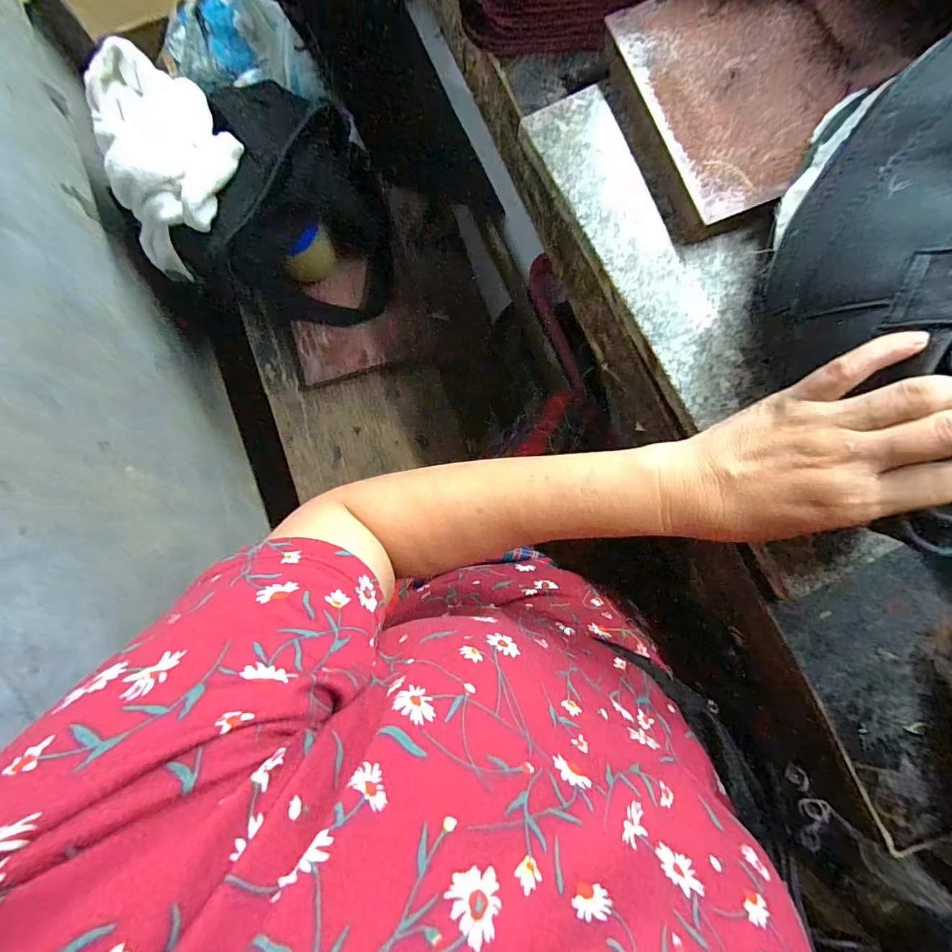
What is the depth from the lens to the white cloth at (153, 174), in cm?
52.9
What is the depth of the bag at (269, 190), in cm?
54.7
